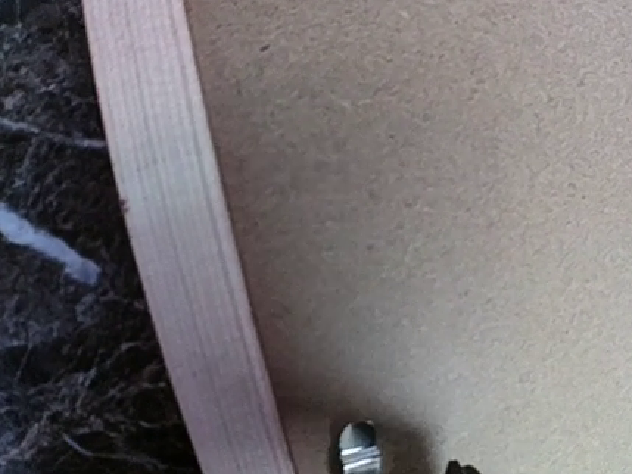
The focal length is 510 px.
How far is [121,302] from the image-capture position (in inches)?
3.47

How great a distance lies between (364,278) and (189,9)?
2.32 inches

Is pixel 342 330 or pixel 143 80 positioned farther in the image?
pixel 342 330

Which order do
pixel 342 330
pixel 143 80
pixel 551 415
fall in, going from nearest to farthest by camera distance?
pixel 143 80, pixel 342 330, pixel 551 415

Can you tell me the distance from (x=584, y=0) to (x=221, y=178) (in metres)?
0.100

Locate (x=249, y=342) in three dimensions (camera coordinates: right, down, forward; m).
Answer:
(-0.011, 0.018, 0.084)

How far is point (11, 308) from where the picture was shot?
81 mm

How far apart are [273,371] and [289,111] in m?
0.048

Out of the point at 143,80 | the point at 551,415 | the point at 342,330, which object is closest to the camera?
the point at 143,80

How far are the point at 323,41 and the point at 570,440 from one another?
0.120 metres

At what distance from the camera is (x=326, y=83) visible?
8.9cm

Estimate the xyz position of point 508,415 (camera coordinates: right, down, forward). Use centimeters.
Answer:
(4.7, 4.3, 11.1)

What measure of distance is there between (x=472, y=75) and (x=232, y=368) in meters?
0.074

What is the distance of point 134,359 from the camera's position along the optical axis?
0.090 meters

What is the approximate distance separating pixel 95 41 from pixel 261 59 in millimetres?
29

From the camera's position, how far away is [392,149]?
9.5 cm

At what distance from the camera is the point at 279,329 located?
9.2 centimetres

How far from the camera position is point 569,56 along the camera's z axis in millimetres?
106

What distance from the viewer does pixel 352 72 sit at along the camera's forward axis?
0.090 metres

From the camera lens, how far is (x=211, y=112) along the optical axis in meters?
0.083

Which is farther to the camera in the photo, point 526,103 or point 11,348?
point 526,103

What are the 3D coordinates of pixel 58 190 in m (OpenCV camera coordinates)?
(-0.046, -0.008, 0.082)

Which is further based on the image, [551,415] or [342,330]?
[551,415]
